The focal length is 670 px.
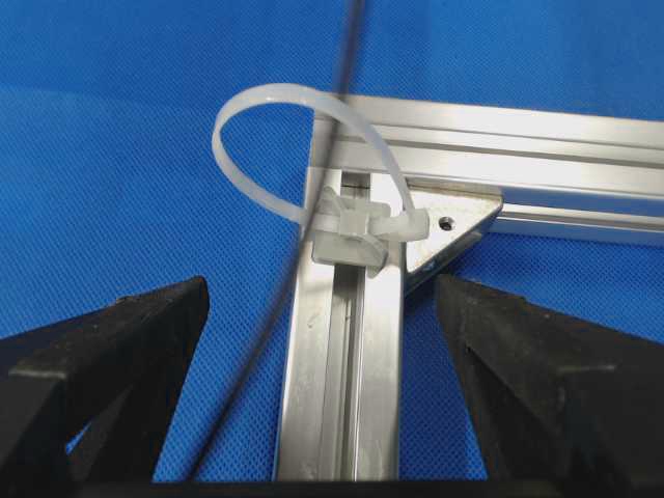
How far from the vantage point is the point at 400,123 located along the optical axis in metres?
0.204

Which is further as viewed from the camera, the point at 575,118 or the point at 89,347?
the point at 575,118

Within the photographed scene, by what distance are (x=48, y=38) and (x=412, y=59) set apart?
0.449ft

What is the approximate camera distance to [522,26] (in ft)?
0.872

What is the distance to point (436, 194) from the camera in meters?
0.198

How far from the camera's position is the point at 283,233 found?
0.713ft

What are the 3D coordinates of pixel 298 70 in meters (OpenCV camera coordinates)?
(-0.011, -0.070, 0.250)

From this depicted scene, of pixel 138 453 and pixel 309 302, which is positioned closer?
pixel 138 453

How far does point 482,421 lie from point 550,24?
7.63 inches

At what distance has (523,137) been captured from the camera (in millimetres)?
203

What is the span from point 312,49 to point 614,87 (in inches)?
4.50

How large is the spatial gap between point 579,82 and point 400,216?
120 millimetres

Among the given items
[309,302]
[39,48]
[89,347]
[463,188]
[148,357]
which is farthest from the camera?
[39,48]

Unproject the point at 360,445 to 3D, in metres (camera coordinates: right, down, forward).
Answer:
(0.008, 0.044, 0.159)

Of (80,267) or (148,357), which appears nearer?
(148,357)

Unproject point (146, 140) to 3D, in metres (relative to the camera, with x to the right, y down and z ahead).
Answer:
(-0.062, -0.041, 0.232)

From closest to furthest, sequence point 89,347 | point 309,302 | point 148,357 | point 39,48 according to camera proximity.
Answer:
point 89,347, point 148,357, point 309,302, point 39,48

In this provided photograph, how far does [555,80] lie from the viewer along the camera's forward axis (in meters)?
0.253

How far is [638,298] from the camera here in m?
0.212

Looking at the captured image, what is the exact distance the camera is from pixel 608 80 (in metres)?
0.254

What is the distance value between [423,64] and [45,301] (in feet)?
0.515

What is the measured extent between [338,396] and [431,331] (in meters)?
0.046

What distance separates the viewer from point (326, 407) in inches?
6.54
